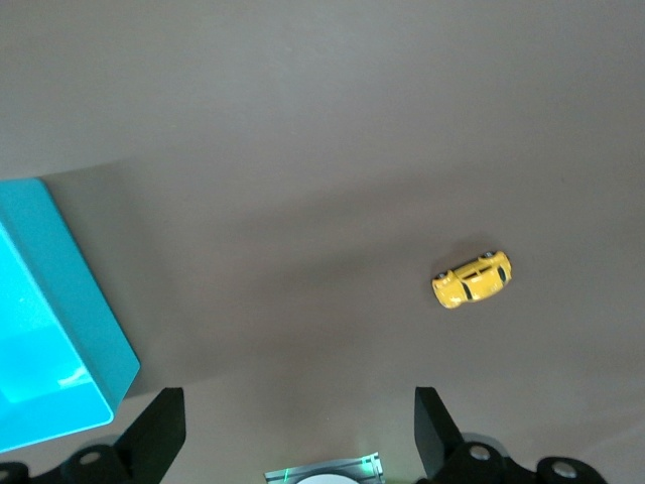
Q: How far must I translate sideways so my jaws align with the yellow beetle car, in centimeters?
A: Best guess: 20.7 centimetres to the right.
